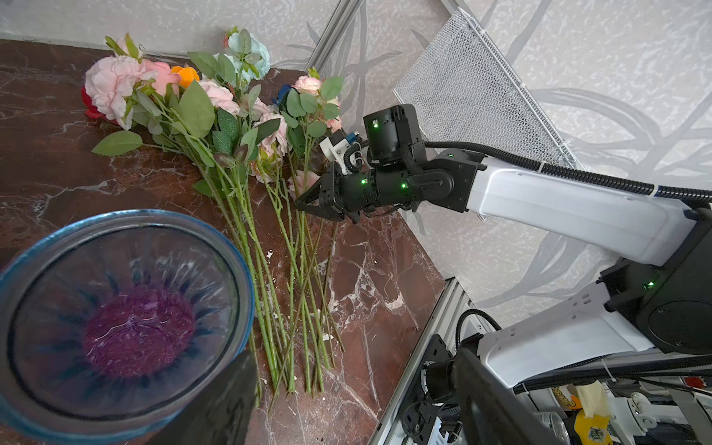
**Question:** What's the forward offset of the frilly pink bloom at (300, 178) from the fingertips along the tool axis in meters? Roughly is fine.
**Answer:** 0.40 m.

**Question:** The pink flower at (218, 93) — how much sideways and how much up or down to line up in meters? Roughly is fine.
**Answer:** Left by 0.20 m / up by 0.08 m.

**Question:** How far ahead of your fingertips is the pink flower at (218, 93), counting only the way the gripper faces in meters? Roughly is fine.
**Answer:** 0.35 m.

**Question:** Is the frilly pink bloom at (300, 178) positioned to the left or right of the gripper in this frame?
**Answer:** Left.

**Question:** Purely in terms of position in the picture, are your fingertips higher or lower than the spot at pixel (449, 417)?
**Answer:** Higher.

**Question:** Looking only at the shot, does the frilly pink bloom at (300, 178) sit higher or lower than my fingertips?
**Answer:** Higher.

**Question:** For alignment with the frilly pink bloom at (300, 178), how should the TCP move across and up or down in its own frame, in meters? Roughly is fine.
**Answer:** Left by 0.10 m / down by 0.06 m.

